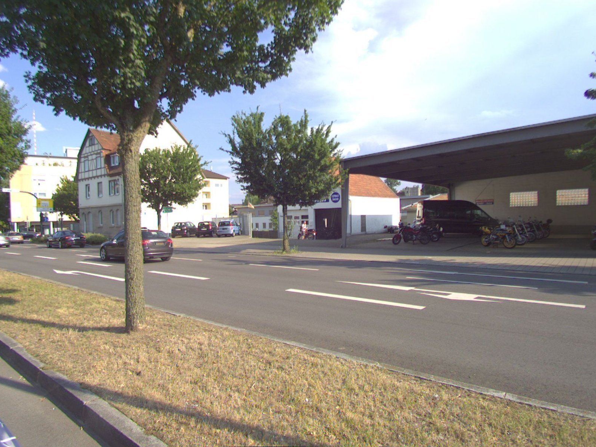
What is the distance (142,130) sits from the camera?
13.8 ft

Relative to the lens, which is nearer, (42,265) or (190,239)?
(42,265)

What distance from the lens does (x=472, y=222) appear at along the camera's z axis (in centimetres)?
2752

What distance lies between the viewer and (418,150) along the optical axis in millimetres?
18468

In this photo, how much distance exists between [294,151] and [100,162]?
2881 cm

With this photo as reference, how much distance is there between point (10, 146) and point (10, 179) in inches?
59.0

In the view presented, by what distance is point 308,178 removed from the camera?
1848 cm

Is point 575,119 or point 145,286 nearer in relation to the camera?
point 145,286

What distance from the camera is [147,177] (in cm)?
2773

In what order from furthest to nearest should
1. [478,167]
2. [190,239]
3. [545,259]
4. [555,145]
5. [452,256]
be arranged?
[190,239] > [478,167] > [555,145] > [452,256] > [545,259]

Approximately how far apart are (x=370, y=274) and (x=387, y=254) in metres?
6.82

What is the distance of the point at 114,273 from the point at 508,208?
32.9m

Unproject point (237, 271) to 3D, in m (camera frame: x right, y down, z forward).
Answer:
(-2.03, 1.55, 12.32)

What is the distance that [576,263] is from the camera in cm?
1282

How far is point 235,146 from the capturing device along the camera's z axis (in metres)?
19.3

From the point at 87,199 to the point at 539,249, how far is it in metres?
41.5

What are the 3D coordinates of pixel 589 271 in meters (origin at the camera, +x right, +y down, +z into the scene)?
(8.46, 1.35, 11.43)

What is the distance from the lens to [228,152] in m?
19.5

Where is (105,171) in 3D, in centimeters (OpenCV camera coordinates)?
(-1978, -519, 3692)

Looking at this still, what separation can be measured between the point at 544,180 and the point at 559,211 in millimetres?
2615

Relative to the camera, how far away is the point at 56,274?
11.6m

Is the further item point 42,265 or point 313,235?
point 313,235

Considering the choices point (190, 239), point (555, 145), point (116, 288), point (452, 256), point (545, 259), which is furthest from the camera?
point (190, 239)
